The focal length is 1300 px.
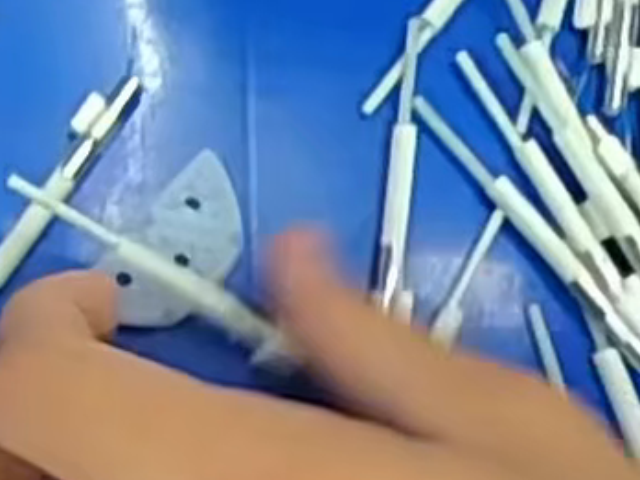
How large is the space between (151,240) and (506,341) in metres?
0.074

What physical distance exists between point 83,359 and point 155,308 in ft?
0.174

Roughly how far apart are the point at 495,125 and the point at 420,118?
0.051 ft

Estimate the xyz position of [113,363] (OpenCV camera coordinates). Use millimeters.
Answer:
(-30, 18, 188)

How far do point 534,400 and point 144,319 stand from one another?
0.244ft

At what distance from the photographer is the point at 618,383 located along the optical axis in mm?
261

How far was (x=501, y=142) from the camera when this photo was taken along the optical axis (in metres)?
0.265

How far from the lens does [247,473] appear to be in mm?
174

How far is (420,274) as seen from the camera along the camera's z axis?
255 mm

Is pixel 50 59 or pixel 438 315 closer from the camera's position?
pixel 438 315

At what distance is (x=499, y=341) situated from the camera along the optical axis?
26.2 cm

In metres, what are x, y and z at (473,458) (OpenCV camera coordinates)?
(0.022, 0.032, 0.190)

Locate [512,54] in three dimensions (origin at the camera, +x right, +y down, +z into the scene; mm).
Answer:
(39, -37, 268)

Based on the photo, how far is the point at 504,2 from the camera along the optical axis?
272 mm

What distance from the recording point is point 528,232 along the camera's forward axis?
261 millimetres

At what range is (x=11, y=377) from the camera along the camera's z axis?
186mm

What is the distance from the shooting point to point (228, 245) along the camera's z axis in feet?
0.802

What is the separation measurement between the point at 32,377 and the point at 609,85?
0.144 m

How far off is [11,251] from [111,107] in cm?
3.4
